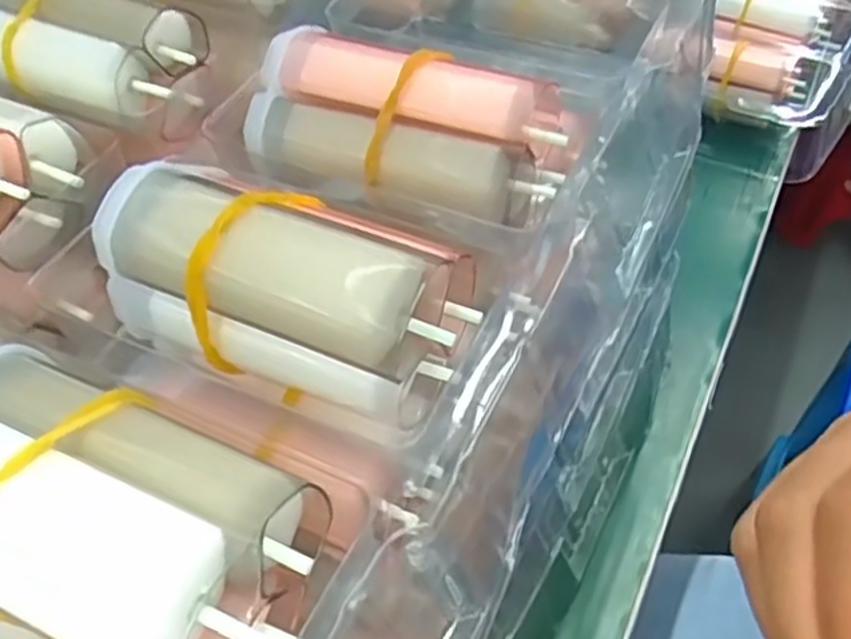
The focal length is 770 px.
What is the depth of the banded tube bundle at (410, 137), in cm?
16.7
